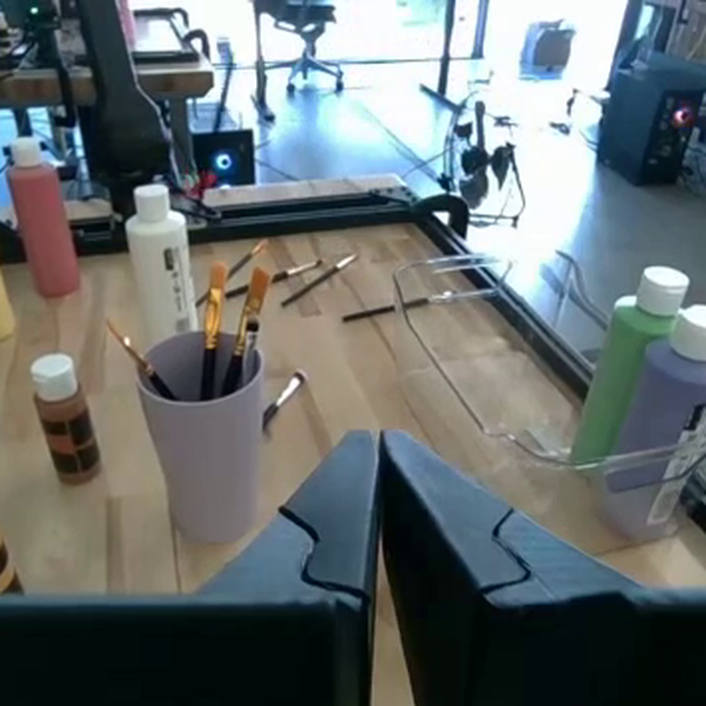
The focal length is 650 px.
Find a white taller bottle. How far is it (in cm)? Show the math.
Location: (158, 225)
Edges: (134, 267), (187, 258)
Apparent size = √((187 - 134)² + (267 - 258)²) = 54 px
True size ≈ 4.5 cm
Depth = focal length · true size / apparent size = 650 · 4.5 / 54 = 54.2 cm
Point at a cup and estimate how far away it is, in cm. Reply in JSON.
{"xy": [205, 430], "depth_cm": 37.8}
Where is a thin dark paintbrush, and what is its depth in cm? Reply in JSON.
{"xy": [162, 390], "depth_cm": 40.1}
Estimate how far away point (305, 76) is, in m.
4.65
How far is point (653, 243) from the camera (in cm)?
271.3
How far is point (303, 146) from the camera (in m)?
3.53
